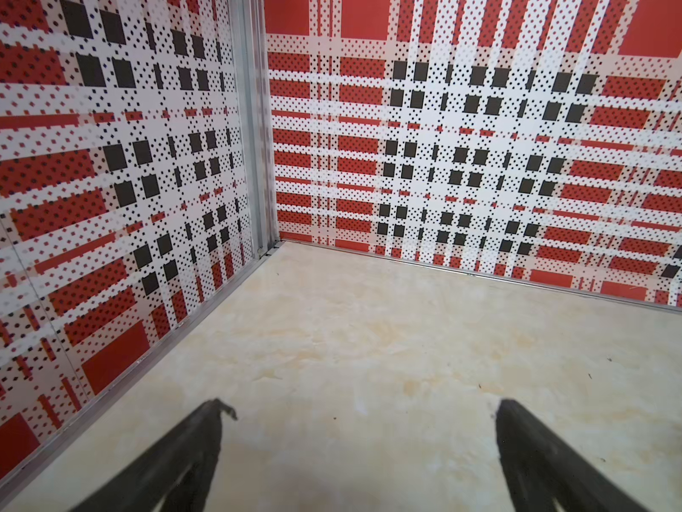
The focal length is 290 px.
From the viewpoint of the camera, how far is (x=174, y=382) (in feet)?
0.91

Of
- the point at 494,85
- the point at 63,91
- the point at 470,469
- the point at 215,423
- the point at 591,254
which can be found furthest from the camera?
the point at 591,254

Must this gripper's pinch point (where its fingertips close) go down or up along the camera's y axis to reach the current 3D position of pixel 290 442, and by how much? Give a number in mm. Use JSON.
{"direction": "down", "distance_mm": 88}

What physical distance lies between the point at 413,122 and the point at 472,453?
1.312ft

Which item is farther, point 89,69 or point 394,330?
point 394,330

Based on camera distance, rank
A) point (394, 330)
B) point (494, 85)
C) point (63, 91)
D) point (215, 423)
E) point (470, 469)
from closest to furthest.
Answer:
point (215, 423), point (470, 469), point (63, 91), point (394, 330), point (494, 85)

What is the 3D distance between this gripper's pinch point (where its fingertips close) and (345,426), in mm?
171

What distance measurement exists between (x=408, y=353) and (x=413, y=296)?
4.21 inches

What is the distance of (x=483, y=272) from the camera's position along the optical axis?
1.676 ft

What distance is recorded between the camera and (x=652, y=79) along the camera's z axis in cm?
34.2

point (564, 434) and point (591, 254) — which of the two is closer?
point (564, 434)

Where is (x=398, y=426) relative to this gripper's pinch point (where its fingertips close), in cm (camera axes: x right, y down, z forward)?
(4.6, 8.6, 15.0)

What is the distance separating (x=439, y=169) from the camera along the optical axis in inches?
18.01

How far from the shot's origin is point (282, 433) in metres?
0.24

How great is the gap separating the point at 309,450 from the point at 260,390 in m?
0.07

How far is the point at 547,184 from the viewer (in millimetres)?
427

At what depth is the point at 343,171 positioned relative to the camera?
0.49m

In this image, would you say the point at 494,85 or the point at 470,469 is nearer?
the point at 470,469

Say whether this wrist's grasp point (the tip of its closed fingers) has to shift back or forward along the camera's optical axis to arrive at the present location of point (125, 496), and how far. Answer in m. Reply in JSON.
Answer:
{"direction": "back", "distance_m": 0.032}

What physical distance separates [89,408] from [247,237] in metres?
0.30

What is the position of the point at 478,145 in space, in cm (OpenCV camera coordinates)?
(21.3, -15.9, 42.7)

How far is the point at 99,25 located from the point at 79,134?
0.09 meters

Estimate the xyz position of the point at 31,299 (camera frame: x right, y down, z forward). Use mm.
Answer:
(-248, 32, 246)

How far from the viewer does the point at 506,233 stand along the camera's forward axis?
18.78 inches

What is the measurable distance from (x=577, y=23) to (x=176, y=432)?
1.747 ft

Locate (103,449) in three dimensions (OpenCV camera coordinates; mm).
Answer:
(-177, 135, 226)

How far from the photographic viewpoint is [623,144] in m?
0.38
